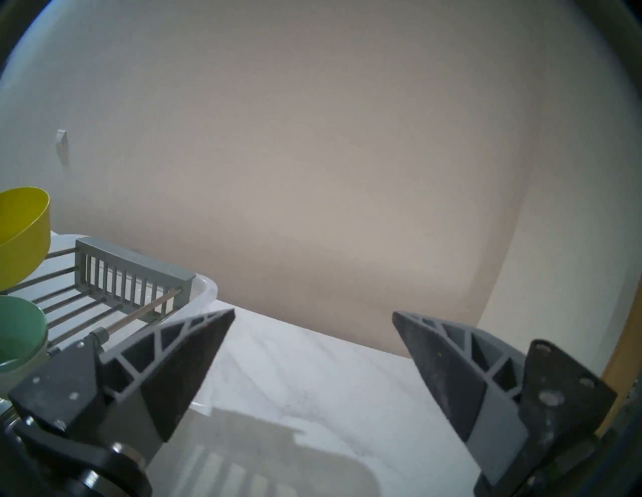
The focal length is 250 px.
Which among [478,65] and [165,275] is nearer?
[165,275]

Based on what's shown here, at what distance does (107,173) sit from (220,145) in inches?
23.24

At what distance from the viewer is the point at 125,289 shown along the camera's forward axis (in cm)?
34.1

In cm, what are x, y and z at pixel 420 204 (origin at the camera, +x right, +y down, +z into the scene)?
(40.0, -15.9, 92.5)

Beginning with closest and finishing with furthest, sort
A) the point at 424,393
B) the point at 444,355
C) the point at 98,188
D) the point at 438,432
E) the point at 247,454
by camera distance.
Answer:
1. the point at 444,355
2. the point at 247,454
3. the point at 438,432
4. the point at 424,393
5. the point at 98,188

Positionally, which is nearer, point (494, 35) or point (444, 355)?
point (444, 355)

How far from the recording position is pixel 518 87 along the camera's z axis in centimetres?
80.6

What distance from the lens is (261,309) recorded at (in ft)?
3.442

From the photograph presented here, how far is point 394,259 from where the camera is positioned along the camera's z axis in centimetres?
96.9

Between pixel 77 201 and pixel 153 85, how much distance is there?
0.694 m

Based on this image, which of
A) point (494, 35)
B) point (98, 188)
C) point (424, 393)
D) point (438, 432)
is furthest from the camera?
point (98, 188)

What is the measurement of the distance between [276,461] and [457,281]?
36.24 inches

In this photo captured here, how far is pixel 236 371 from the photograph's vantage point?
49.2cm

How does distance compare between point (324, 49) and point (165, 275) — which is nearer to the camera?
point (165, 275)

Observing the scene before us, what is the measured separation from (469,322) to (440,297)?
18.5cm

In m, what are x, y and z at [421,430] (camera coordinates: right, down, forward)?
(0.218, 0.389, 0.451)

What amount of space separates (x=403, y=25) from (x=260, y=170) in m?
0.806

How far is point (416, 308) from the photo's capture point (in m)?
0.996

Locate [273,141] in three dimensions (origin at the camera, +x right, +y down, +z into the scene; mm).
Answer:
(-171, -406, 930)

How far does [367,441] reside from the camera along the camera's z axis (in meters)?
0.404

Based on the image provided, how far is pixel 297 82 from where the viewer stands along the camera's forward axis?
2.901ft

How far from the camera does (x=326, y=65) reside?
34.02 inches

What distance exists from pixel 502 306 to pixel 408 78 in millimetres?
962
